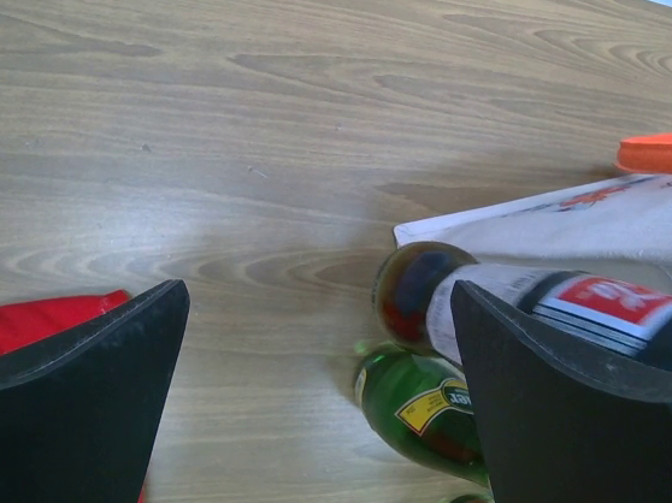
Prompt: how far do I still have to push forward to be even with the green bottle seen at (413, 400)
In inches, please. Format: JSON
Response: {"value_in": 1.1}

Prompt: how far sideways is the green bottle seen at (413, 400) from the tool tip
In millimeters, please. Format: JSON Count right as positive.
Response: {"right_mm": 54}

